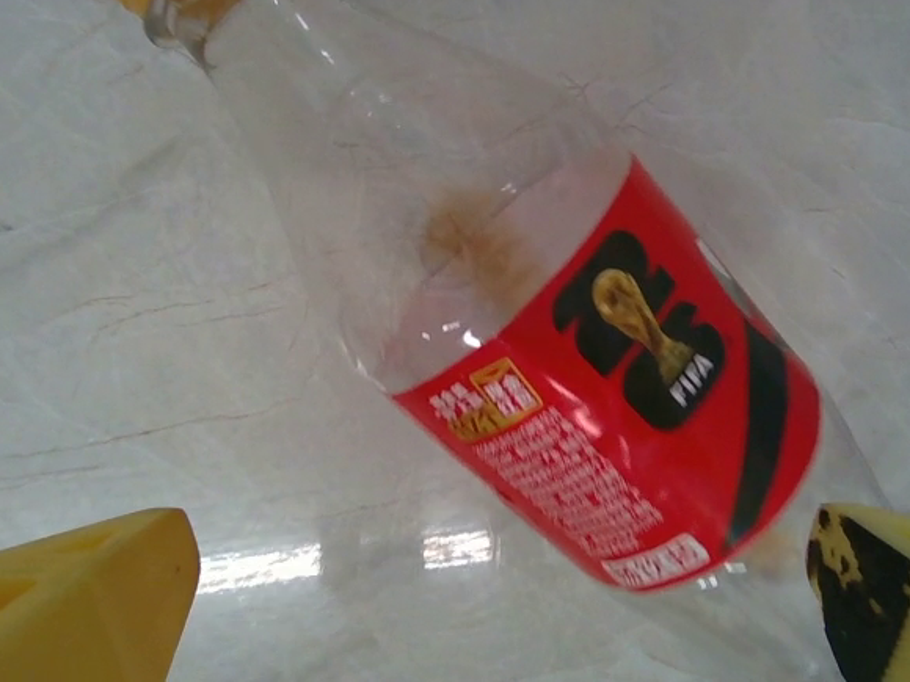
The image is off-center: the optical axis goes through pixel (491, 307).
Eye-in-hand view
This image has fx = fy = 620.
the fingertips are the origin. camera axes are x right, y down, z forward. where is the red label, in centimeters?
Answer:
[2.4, -1.7, 1.2]
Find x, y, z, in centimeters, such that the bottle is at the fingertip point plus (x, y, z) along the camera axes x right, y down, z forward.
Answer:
[-0.1, -4.3, 0.9]
